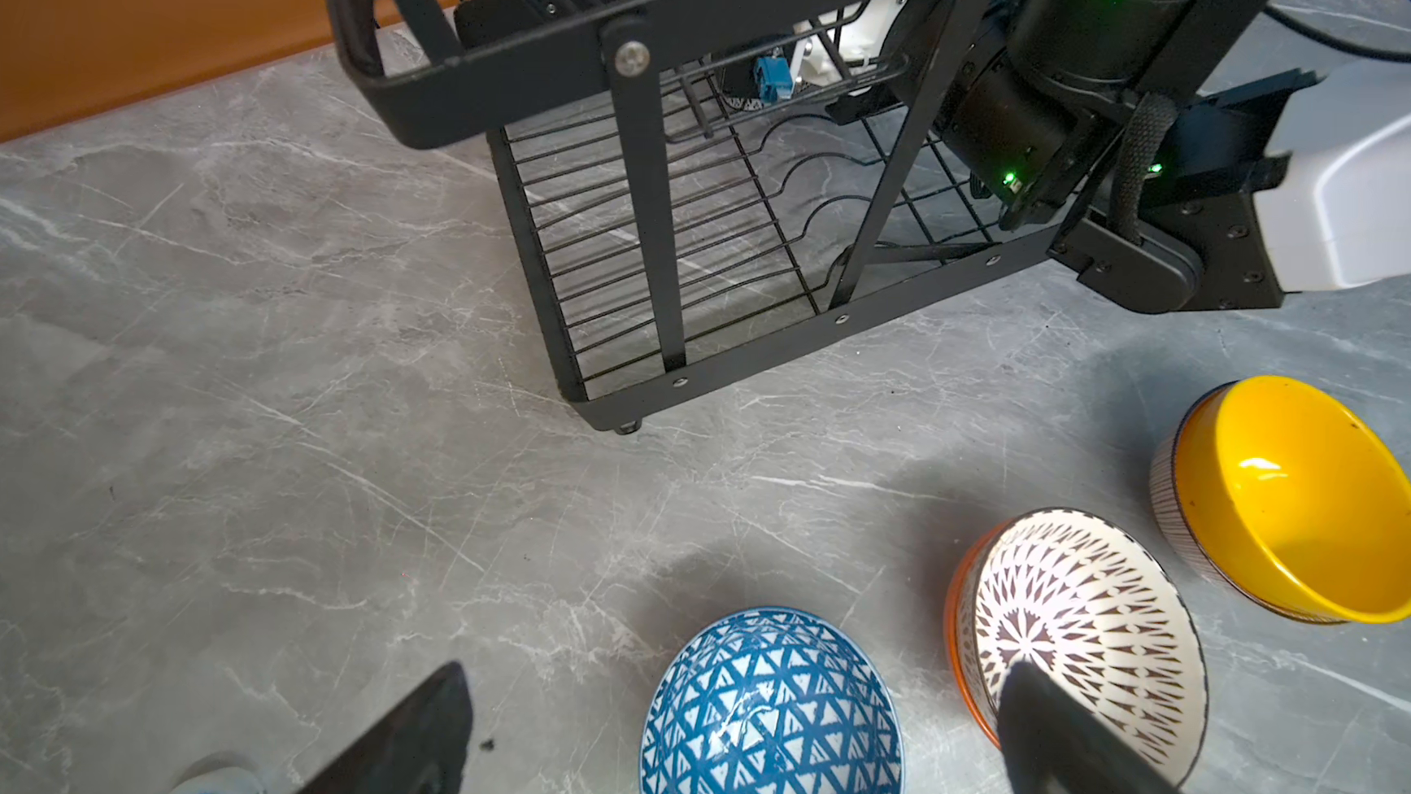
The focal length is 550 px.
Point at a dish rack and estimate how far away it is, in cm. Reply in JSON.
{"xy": [728, 232], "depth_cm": 38.1}
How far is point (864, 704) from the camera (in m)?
0.26
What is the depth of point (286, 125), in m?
0.41
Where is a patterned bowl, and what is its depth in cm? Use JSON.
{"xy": [771, 753], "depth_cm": 27.9}
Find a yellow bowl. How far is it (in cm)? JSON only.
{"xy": [1286, 489], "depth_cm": 29.8}
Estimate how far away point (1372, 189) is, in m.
0.18
